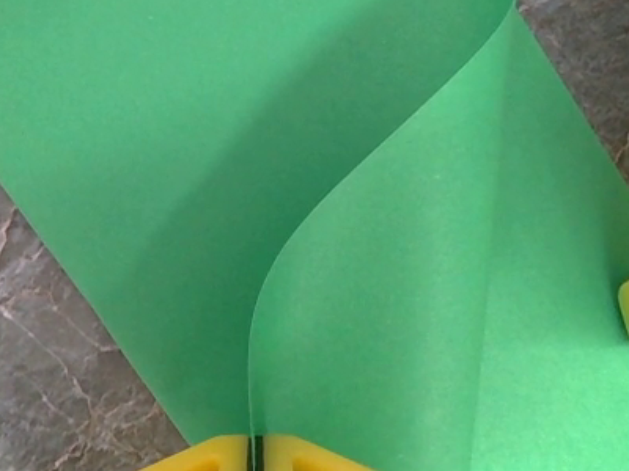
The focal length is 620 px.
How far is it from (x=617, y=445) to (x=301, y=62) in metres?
0.093

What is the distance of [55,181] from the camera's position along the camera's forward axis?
0.100 m

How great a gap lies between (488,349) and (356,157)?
0.043 metres

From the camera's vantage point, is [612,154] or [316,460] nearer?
[316,460]

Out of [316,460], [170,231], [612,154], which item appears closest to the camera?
[316,460]

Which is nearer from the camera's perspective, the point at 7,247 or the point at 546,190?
the point at 7,247

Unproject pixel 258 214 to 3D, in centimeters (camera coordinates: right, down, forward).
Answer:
(-1.0, -0.4, 10.7)

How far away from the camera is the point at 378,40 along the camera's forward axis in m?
0.113

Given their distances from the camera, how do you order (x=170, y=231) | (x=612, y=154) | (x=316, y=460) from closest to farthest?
(x=316, y=460) → (x=170, y=231) → (x=612, y=154)

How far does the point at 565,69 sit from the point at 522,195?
1.01 inches

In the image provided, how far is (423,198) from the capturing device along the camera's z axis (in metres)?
0.112

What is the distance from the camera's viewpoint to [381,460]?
0.110 metres

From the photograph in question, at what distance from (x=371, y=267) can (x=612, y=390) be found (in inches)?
2.12

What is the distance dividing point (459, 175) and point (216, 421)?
6.2 centimetres

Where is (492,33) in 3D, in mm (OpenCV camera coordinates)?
(33, -37, 119)

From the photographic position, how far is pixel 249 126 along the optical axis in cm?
10.7

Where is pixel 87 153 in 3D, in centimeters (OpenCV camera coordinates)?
(-3.8, -1.4, 10.1)

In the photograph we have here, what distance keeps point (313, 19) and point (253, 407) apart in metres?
0.069

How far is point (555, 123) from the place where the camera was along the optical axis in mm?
122

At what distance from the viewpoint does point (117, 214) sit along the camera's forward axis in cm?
10.3

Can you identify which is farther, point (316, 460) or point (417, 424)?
point (417, 424)

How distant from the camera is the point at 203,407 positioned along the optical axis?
0.105 metres

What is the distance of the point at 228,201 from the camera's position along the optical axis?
0.106m
